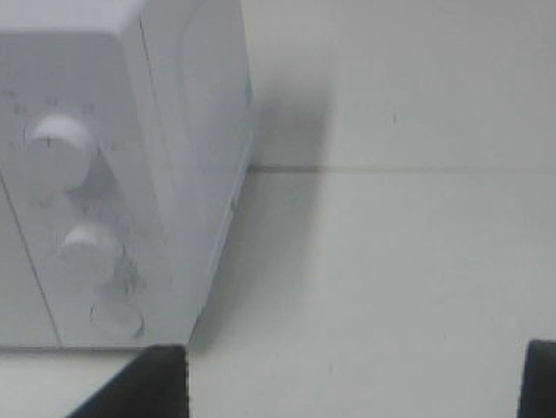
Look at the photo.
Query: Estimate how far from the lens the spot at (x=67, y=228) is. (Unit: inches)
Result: The spot at (x=67, y=228) sits about 18.9in away.
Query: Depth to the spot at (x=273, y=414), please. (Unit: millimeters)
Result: 502mm from the camera.
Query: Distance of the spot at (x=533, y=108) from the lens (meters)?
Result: Depth: 0.789m.
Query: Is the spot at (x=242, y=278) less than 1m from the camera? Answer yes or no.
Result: yes
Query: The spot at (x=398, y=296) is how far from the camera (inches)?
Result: It's 22.8in away.
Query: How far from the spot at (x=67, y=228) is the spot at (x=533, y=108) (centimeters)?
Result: ~52.9cm
